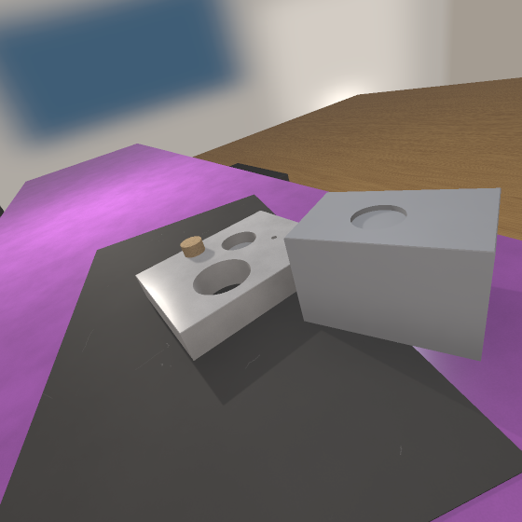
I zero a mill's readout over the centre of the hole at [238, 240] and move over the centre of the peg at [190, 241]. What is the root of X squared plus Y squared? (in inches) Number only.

2

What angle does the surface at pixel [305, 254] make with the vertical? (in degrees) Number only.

0

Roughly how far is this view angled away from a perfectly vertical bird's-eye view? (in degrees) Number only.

60

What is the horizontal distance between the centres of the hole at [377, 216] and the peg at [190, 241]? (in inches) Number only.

8

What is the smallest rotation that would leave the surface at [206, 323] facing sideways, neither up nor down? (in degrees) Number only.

1

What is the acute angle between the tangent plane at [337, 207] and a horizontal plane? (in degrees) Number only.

0

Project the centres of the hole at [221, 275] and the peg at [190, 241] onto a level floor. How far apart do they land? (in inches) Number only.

3

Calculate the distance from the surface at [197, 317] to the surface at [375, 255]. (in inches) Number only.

5

